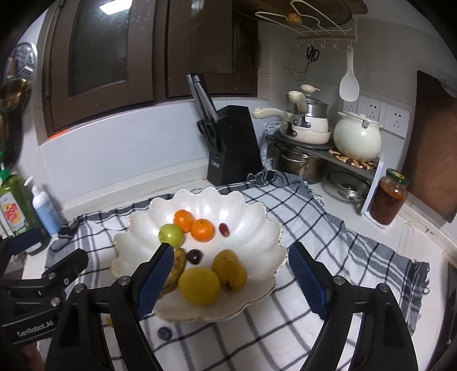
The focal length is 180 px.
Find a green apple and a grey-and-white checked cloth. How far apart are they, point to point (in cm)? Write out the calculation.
Green apple: pixel (170, 234), depth ≈ 29.7 cm
Grey-and-white checked cloth: pixel (328, 236), depth ≈ 33.9 cm
Difference in the image plane ≈ 32.2 cm
Depth difference = 33.9 − 29.7 = 4.2 cm
Distance = √(difference in the image plane² + depth difference²) = √(32.2² + 4.2²) = 32.5 cm
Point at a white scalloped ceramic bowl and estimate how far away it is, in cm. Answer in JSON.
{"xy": [199, 205], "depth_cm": 37.7}
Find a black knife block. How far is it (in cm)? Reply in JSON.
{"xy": [233, 145], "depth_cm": 45.4}
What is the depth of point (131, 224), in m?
0.293
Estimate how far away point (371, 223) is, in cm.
37.7
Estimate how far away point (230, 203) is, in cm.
37.0
